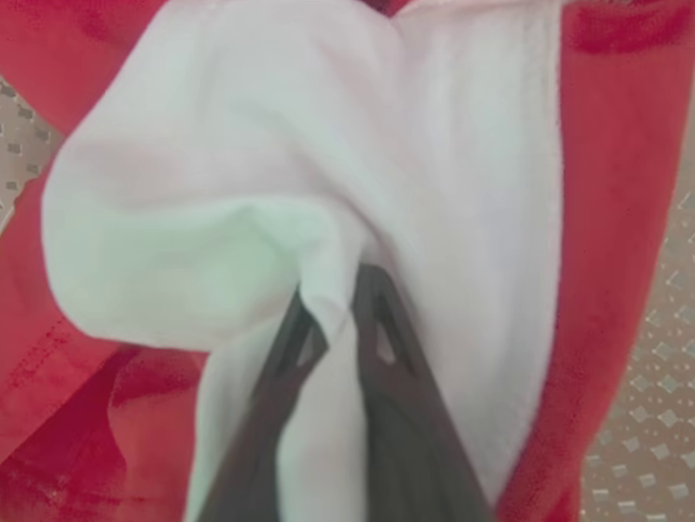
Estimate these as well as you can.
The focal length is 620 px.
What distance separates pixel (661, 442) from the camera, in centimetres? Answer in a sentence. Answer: The distance between the camera and pixel (661, 442) comes out to 19.8 cm.
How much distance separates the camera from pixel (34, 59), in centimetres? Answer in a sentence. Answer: In camera coordinates, pixel (34, 59) has a depth of 11.6 cm.
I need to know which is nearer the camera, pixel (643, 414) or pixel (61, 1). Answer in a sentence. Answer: Looking at pixel (643, 414) and pixel (61, 1), what sits nearer the lens is pixel (61, 1).
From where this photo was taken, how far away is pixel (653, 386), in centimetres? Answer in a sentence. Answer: The camera is separated from pixel (653, 386) by 20.3 cm.
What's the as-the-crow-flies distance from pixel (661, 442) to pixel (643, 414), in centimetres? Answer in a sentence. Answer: The vector from pixel (661, 442) to pixel (643, 414) has a length of 1.0 cm.
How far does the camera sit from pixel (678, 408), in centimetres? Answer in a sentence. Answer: Relative to the camera, pixel (678, 408) sits at a depth of 19.4 cm.
